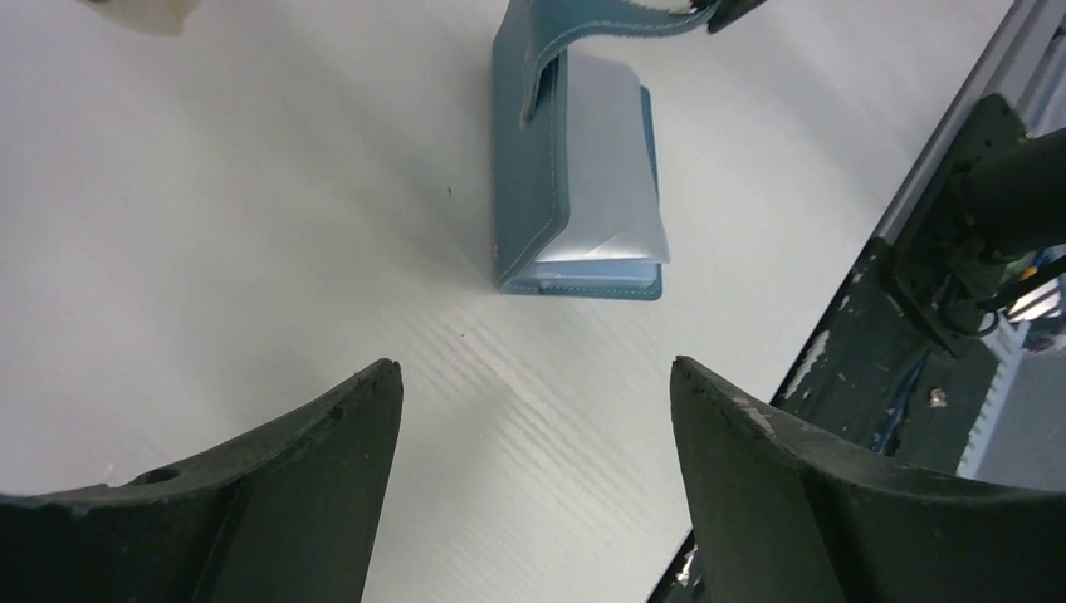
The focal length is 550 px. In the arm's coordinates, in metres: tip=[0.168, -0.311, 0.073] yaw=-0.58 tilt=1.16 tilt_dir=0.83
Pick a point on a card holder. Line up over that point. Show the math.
Card holder: at (582, 248)
Where the gripper would land: (477, 390)
Gap right in the picture ≈ 0.030 m
Gap up in the picture ≈ 0.049 m
Picture right, in the arm's axes = (cos(yaw), sin(yaw)) = (cos(-0.58), sin(-0.58)) = (0.836, -0.548)
Picture up, in the arm's axes = (-sin(yaw), cos(yaw)) = (0.548, 0.836)
Move = gap right × picture right + gap up × picture up = 0.030 × (0.836, -0.548) + 0.049 × (0.548, 0.836) = (0.052, 0.025) m
Target = tip + move = (0.168, -0.311) + (0.052, 0.025) = (0.220, -0.286) m
Length of the move = √(0.052² + 0.025²) = 0.058 m
Lined up before the move (within 0.02 m)? 0.058 ≥ 0.02, so no
